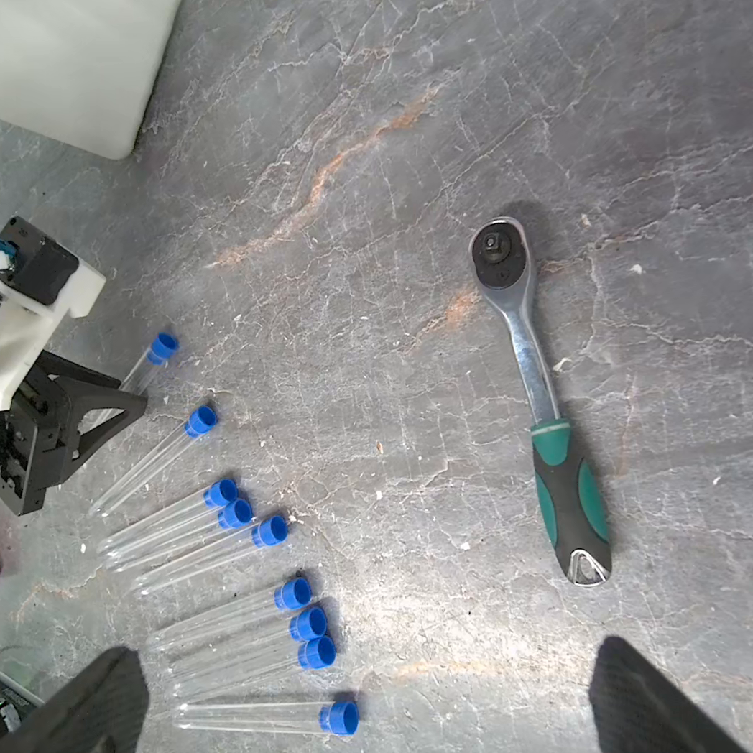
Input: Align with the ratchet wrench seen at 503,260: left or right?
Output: Right
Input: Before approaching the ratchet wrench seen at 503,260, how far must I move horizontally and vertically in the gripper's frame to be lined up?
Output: Right: 6.1 centimeters, then up: 4.8 centimeters
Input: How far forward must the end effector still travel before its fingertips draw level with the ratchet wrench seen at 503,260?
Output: 15.8 centimeters
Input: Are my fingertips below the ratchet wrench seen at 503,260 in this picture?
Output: Yes
